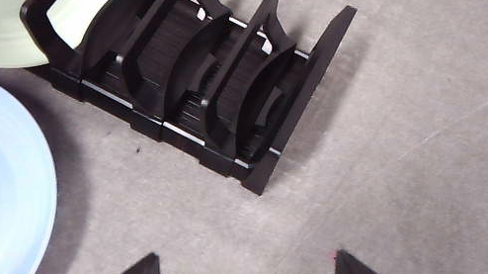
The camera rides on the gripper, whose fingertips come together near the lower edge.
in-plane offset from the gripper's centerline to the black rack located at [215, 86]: Left 0.019 m, up 0.018 m
